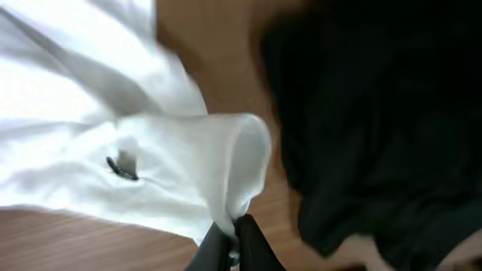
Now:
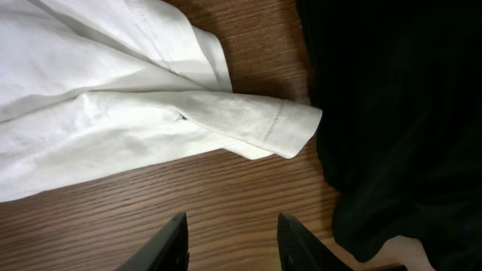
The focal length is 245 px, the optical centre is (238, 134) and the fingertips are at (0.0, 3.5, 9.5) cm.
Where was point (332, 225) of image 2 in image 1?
[298, 225]
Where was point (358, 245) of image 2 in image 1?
[321, 240]
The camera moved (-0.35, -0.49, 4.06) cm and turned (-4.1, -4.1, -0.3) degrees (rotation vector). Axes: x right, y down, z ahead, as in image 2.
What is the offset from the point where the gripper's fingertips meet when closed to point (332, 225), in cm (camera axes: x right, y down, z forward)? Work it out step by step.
Match in image 1: (298, 225)
Lens distortion: small
With the camera's turn undone = (298, 225) rotated by (4.1, 4.1, 0.3) degrees = (315, 207)
Shift in y = 207 - 225 = -18 px
Pixels from centre = 207 - 134 = 73 px
Depth = (focal length × move down - pixels from centre × move ahead) / shift = (245 × (-0.49) - 73 × 4.06) / (-18) = (-120.05 - 296.38) / (-18) = -416.43 / (-18) = 23.1 cm
Right of the camera = (x - centre x) × depth / focal length = (332 - 238) × 23.1 / 245 = 8.9 cm
Down from the camera = (y - centre y) × depth / focal length = (225 - 134) × 23.1 / 245 = 8.6 cm
Offset = (right, down, depth) - fingertips = (8.9, 8.6, 23.1) - (0.0, 3.5, 9.5) = (8.9, 5.1, 13.6) cm
If I closed now, would that point be between the fingertips? no
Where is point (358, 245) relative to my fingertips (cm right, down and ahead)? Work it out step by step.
Match in image 1: (321, 240)
Lens distortion: small
With the camera's turn undone = (321, 240) rotated by (4.1, 4.1, 0.3) degrees = (338, 223)
Shift in y = 223 - 245 = -22 px
Pixels from centre = 223 - 134 = 89 px
Depth = (focal length × move down - pixels from centre × move ahead) / shift = (245 × (-0.49) - 89 × 4.06) / (-22) = (-120.05 - 361.34) / (-22) = -481.39 / (-22) = 21.9 cm
Right of the camera ≈ 10.9 cm
Down from the camera ≈ 10.0 cm
Offset = (right, down, depth) - fingertips = (10.9, 10.0, 21.9) - (0.0, 3.5, 9.5) = (10.9, 6.5, 12.4) cm
If I closed now, would that point be between the fingertips? no
